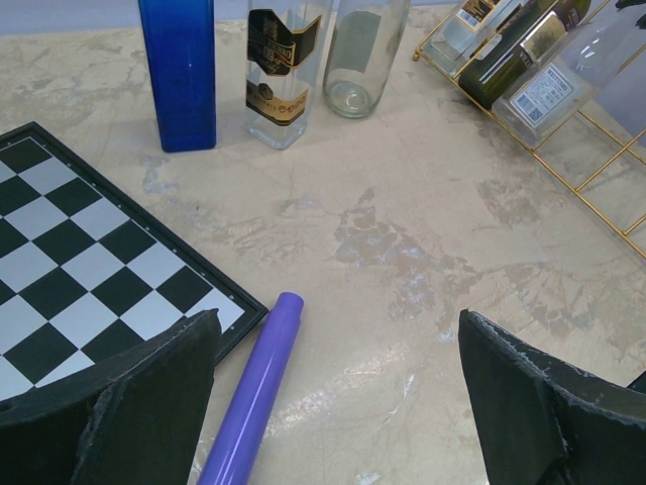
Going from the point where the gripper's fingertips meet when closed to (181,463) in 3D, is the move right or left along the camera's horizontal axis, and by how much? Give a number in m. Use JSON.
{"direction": "left", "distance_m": 0.043}

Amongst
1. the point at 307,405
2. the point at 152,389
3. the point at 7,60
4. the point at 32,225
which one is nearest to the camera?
the point at 152,389

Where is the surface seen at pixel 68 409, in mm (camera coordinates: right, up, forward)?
(-40, -27, 72)

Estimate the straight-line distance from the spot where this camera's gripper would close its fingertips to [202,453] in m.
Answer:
0.26

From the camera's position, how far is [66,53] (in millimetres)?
561

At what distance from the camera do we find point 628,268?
53.3 cm

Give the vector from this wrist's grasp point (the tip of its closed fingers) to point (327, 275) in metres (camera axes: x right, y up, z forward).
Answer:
(0.000, -0.008, 0.301)

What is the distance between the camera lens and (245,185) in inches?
19.50

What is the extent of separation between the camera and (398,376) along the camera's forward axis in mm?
402

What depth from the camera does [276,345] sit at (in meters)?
0.37

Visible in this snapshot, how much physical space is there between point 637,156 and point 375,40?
494 mm

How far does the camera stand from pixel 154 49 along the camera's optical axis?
1.309 feet

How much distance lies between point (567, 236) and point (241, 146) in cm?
43.3

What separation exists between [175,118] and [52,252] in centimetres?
17.5

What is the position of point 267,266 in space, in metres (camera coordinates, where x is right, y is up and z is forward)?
(-0.054, -0.024, 0.444)

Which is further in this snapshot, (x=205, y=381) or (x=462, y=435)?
(x=462, y=435)

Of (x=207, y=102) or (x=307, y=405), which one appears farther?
(x=207, y=102)

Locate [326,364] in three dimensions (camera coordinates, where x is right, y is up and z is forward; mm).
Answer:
(4, -111, 397)

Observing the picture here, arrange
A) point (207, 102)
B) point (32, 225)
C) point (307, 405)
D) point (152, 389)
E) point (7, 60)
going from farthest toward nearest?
point (7, 60), point (207, 102), point (32, 225), point (307, 405), point (152, 389)

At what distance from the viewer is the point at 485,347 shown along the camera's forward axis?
11.5 centimetres

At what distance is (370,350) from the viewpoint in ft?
1.35

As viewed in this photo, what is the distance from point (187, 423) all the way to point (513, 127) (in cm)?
58.9

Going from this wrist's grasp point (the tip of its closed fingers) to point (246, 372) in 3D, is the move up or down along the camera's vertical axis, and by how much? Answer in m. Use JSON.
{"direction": "down", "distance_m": 0.079}

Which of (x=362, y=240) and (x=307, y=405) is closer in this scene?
(x=307, y=405)

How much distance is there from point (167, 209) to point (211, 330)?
1.145ft

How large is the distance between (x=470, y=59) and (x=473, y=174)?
195 millimetres

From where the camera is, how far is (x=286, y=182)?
1.669 feet
